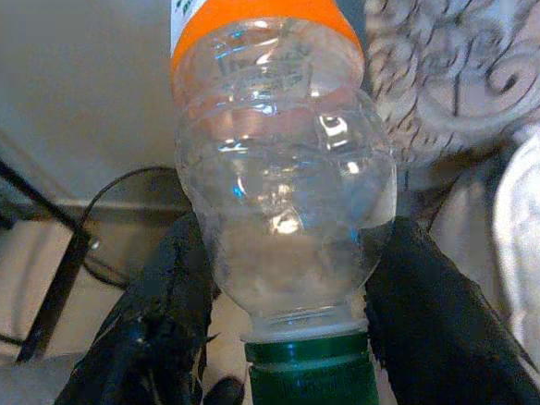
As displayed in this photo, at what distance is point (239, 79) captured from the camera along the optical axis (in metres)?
0.09

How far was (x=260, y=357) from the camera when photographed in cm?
7.4

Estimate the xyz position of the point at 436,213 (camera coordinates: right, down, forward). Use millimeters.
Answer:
(155, 10, 352)

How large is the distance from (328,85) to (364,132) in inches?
0.56

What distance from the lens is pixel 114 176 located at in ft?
2.66

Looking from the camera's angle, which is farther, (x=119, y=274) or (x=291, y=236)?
(x=119, y=274)

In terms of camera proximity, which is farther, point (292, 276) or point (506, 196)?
point (506, 196)

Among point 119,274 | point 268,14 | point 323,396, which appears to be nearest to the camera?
point 323,396

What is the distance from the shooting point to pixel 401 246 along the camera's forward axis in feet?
0.25

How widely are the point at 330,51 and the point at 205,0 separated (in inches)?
1.41

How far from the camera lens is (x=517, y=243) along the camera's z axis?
24.4cm

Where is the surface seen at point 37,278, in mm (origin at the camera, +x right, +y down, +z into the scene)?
(-541, 178, 861)

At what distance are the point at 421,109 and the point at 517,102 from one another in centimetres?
6.2

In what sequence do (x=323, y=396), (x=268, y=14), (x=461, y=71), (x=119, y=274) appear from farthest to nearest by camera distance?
(x=119, y=274)
(x=461, y=71)
(x=268, y=14)
(x=323, y=396)

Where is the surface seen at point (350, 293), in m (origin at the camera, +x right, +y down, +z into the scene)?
(0.017, 0.019, 0.077)

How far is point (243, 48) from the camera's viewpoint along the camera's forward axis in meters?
0.09

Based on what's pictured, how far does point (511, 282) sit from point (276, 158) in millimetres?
235

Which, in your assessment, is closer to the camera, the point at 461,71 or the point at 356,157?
the point at 356,157

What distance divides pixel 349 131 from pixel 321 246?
2.4cm

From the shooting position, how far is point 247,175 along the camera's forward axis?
0.250 ft

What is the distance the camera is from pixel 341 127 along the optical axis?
0.08m

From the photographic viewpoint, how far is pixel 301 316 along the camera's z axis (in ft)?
0.25

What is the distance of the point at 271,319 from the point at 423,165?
0.29 meters
